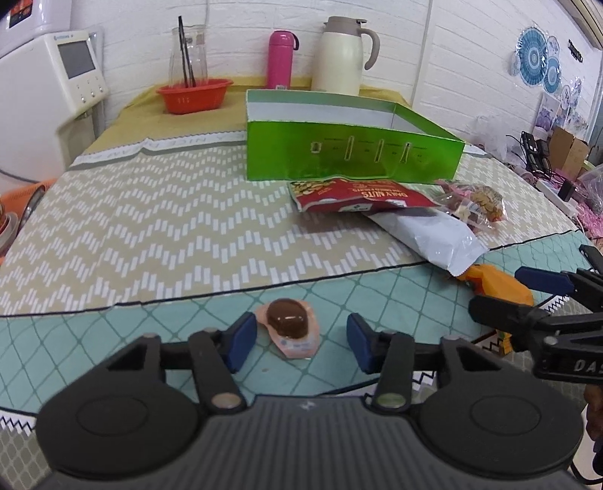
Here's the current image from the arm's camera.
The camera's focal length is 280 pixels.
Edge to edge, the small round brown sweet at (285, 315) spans 2.3 cm.
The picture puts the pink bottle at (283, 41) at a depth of 54.8 cm.
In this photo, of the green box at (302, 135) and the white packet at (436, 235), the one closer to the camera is the white packet.
